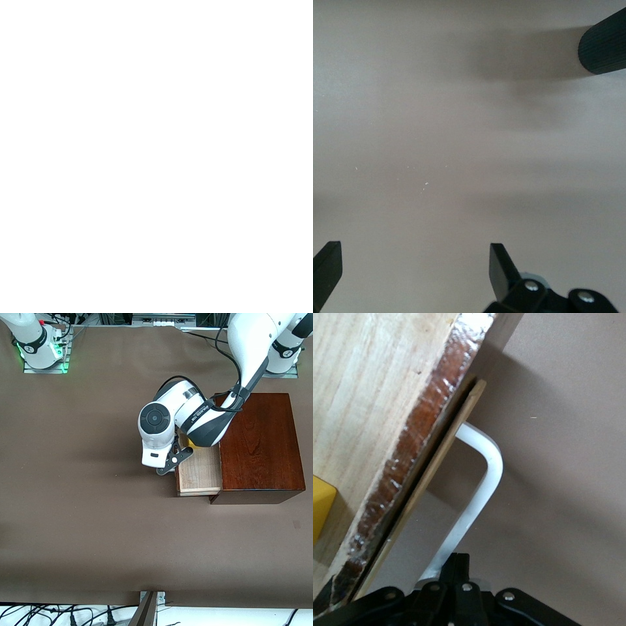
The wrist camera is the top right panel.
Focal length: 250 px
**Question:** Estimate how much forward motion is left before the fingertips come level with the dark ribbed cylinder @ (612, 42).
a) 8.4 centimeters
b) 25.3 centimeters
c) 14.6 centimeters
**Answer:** b) 25.3 centimeters

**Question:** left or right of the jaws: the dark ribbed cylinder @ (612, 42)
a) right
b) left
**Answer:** a) right

